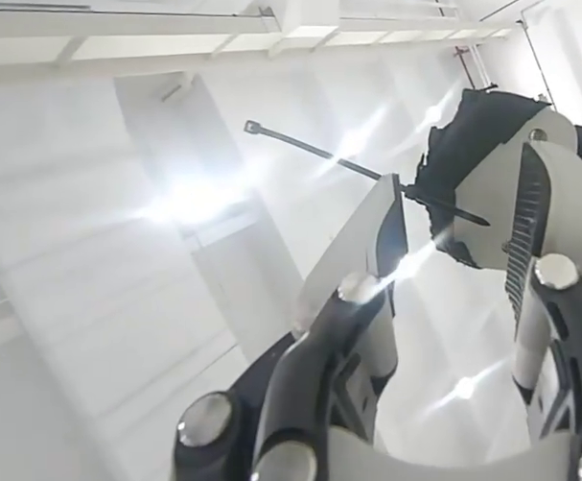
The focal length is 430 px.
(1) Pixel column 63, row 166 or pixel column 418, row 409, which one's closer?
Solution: pixel column 63, row 166
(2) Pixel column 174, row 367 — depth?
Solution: 4.8 m
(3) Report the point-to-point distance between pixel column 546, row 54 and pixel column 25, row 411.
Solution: 7.5 m
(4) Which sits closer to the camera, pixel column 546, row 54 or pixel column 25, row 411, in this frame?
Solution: pixel column 25, row 411
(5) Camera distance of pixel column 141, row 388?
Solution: 4.7 m
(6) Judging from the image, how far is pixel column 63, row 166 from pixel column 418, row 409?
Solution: 4.3 m
